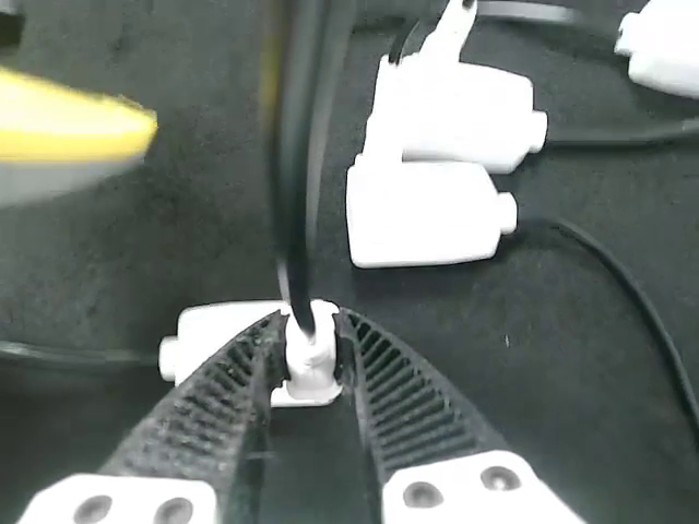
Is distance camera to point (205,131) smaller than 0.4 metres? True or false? True.
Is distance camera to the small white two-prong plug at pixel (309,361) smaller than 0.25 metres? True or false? True.
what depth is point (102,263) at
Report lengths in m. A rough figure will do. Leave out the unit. 0.16
